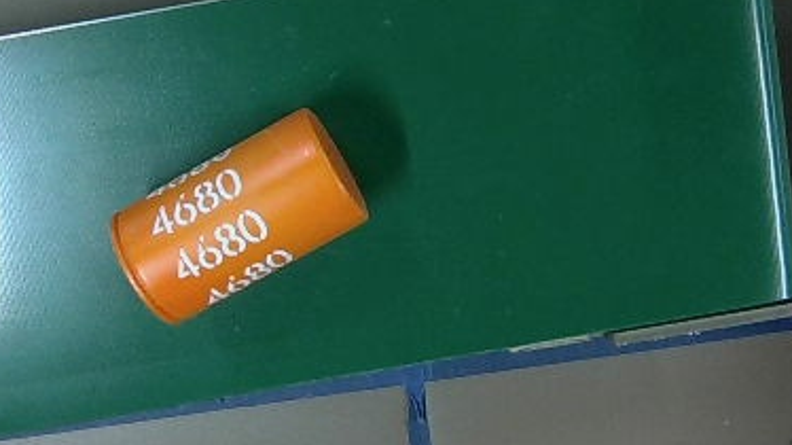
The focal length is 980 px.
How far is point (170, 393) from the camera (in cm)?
38.7
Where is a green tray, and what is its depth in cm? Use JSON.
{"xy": [555, 119], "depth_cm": 37.1}
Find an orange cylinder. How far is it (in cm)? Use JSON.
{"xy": [272, 198], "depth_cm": 34.4}
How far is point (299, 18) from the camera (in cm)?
36.4
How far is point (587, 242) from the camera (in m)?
0.378
